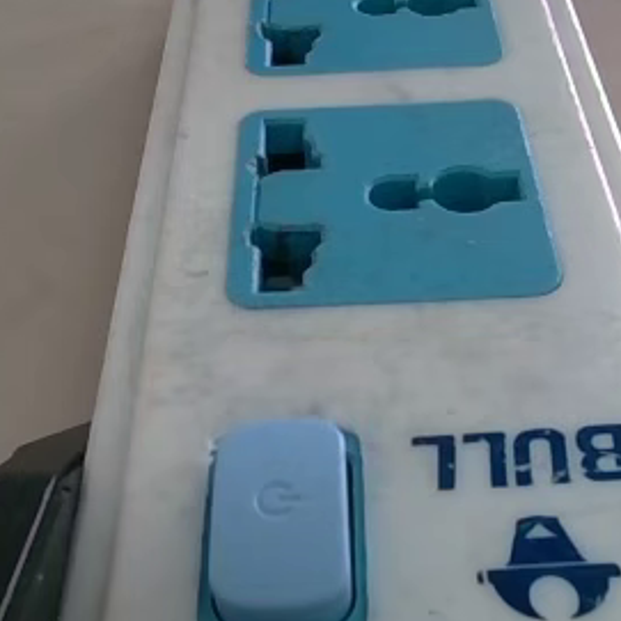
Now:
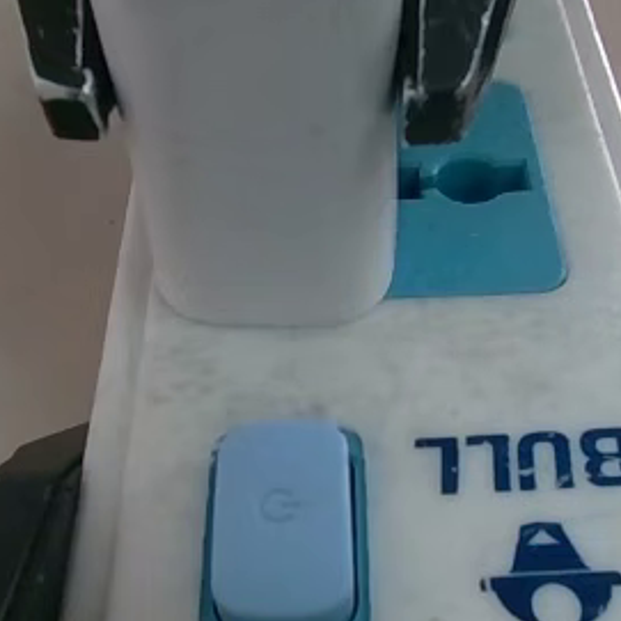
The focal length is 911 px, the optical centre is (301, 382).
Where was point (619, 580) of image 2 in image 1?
[617, 572]
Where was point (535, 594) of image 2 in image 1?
[532, 586]
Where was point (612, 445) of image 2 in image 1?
[608, 441]
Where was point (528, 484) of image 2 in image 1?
[524, 480]
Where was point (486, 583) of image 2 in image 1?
[484, 575]
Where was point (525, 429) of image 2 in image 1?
[521, 427]
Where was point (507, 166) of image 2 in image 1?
[501, 177]
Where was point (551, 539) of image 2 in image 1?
[548, 532]
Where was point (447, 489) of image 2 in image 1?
[445, 485]
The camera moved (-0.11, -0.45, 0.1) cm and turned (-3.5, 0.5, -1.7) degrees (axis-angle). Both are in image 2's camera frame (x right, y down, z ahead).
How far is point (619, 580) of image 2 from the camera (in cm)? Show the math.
Same point in image 1: (617, 572)
Lens distortion: small
Without the rotation = (617, 572) rotated by (3.5, -0.5, 1.7) degrees = (600, 523)
Shift in y = 523 - 580 = -57 px
Pixels from centre = 523 - 382 = 141 px
Depth = (focal length * move down - pixels from centre * move ahead) / shift = (911 * (-0.45) - 141 * 0.1) / (-57) = (-409.95 - 14.1) / (-57) = -424.05 / (-57) = 7.4 cm
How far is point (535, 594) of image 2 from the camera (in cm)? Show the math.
Same point in image 1: (532, 586)
Lens distortion: small
Without the rotation = (532, 586) rotated by (3.5, -0.5, 1.7) degrees = (516, 534)
Shift in y = 534 - 594 = -60 px
Pixels from centre = 534 - 382 = 152 px
Depth = (focal length * move down - pixels from centre * move ahead) / shift = (911 * (-0.45) - 152 * 0.1) / (-60) = (-409.95 - 15.2) / (-60) = -425.15 / (-60) = 7.1 cm
